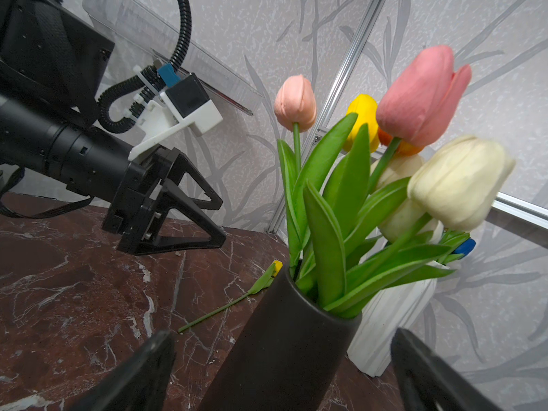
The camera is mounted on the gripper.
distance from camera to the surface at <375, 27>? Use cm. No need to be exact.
That's 76 centimeters.

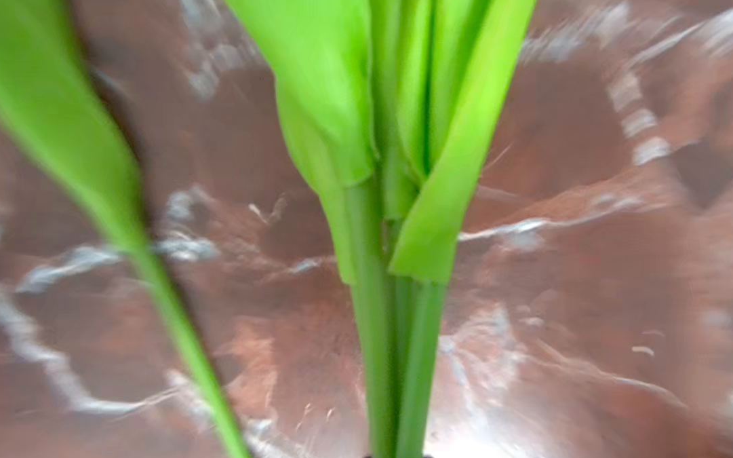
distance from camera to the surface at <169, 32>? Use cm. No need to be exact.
That's 14 centimeters.

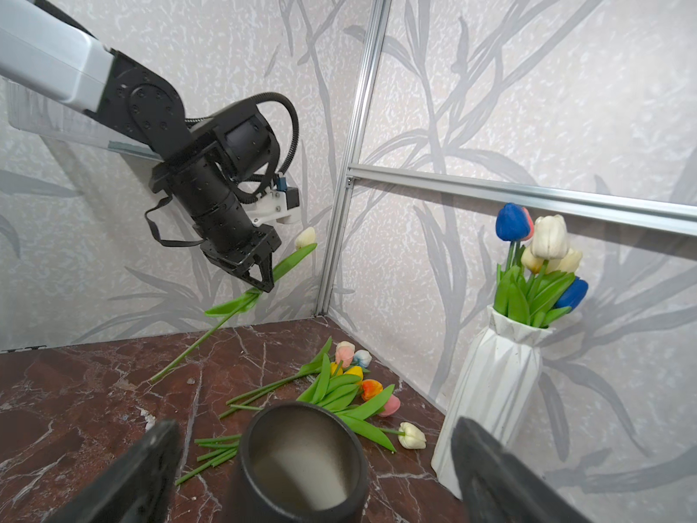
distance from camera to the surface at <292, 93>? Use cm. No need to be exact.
That's 68 centimeters.

